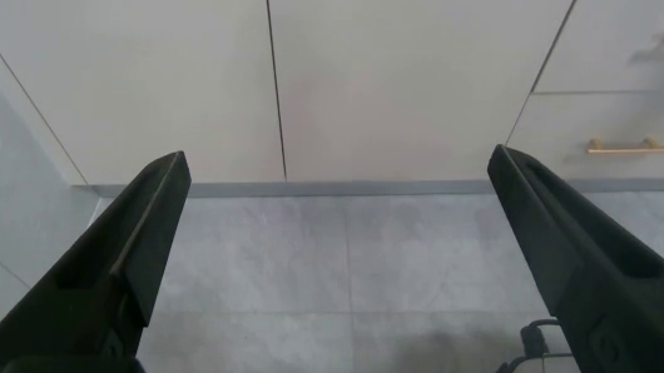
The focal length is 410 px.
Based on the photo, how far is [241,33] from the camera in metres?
0.548

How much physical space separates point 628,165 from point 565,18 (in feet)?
1.369

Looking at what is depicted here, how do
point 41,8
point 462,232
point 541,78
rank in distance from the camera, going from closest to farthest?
point 41,8, point 541,78, point 462,232

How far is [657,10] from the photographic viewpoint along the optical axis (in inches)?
21.82

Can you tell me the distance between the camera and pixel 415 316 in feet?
2.493

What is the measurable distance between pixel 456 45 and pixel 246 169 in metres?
0.431

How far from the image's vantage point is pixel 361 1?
52.2cm

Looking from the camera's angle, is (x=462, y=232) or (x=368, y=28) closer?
(x=368, y=28)

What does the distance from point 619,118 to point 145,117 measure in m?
0.813

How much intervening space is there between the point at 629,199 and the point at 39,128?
123.3 centimetres

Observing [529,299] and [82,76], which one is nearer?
[82,76]

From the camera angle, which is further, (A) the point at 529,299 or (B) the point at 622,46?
(A) the point at 529,299

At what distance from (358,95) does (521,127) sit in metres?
0.302

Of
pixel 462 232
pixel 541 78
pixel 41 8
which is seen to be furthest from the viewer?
pixel 462 232

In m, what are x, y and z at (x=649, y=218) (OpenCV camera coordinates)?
(0.700, 0.070, 0.917)

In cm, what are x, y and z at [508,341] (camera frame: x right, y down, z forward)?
(31.2, 27.4, 73.3)

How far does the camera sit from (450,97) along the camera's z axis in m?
0.660

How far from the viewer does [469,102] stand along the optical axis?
66.9cm

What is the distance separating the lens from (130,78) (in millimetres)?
598

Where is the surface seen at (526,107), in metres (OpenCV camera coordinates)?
(0.323, -0.133, 0.682)

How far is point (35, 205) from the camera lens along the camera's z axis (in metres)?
0.704

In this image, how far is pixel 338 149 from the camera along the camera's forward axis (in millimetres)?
745

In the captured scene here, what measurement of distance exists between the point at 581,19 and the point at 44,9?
72.5 centimetres
